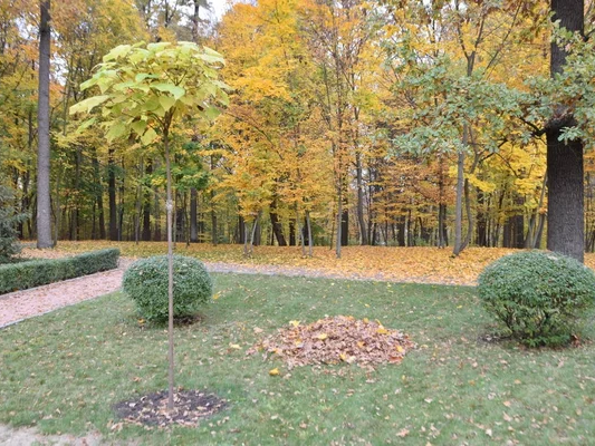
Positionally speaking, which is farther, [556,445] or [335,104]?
[335,104]

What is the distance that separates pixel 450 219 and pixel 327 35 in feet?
44.8

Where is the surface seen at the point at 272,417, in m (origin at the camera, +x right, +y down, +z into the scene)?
(-0.20, 1.62, 3.24)

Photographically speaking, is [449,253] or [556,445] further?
[449,253]

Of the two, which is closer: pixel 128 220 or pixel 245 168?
pixel 245 168

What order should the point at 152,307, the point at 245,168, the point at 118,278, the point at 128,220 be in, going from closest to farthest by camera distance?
the point at 152,307
the point at 118,278
the point at 245,168
the point at 128,220

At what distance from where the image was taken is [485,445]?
2721 millimetres

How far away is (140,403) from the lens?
3541 mm

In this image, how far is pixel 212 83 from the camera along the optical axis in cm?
297

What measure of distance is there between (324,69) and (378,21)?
5620mm

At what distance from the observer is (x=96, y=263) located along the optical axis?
33.5 ft

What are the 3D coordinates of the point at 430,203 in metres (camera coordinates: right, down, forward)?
(5.69, -0.84, 16.57)

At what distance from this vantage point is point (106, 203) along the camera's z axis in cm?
2721

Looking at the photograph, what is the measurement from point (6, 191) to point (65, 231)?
19.7 m

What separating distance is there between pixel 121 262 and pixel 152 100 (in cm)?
1037

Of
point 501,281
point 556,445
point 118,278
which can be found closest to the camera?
point 556,445

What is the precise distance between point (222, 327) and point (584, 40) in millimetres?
7009

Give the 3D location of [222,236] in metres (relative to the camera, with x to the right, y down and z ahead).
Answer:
(-5.30, 0.99, 27.70)

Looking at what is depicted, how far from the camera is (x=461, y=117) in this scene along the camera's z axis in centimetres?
596

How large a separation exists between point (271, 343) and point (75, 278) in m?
6.90

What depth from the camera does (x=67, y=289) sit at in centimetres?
844

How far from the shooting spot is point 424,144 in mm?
6134

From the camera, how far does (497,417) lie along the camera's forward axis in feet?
10.1
